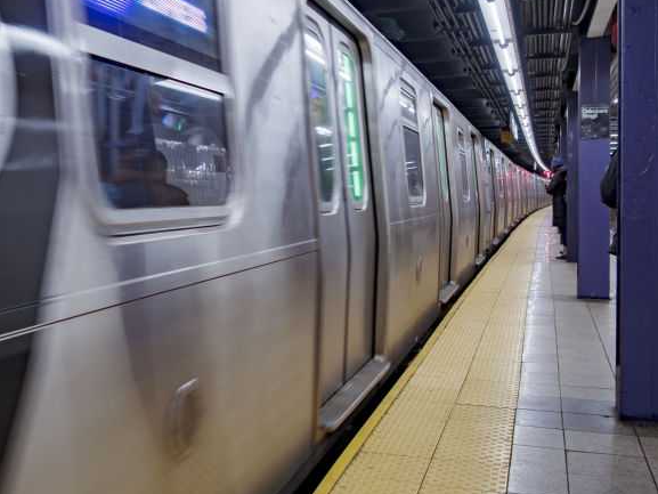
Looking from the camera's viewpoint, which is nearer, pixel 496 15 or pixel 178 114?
pixel 178 114

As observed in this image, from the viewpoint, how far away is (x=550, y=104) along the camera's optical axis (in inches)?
811

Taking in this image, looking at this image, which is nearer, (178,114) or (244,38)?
(178,114)

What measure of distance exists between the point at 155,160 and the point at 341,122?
2.24 metres

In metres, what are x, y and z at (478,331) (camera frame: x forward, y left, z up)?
(7.01, -1.33, -0.75)

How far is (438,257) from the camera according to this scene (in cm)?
734

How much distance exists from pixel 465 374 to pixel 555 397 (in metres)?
0.61

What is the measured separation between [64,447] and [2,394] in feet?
0.77

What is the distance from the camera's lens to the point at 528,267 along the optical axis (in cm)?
1276

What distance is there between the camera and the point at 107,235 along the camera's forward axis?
1.69 meters

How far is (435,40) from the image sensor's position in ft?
40.4

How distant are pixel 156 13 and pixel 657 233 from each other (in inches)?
129

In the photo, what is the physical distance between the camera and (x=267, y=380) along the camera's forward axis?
2768mm

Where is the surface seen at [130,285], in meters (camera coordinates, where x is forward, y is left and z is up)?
(1.77, 0.48, -0.09)

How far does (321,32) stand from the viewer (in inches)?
153

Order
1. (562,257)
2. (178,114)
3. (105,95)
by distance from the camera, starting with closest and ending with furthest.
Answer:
1. (105,95)
2. (178,114)
3. (562,257)

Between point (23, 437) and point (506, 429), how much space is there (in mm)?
3295

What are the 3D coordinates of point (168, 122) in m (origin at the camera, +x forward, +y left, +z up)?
(2.07, 0.46, 0.35)

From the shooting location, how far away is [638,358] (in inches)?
175

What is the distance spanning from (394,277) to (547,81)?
12039 millimetres

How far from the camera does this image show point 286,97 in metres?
3.07

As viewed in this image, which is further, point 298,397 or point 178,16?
point 298,397

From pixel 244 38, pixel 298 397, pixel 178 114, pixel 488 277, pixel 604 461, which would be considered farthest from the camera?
pixel 488 277
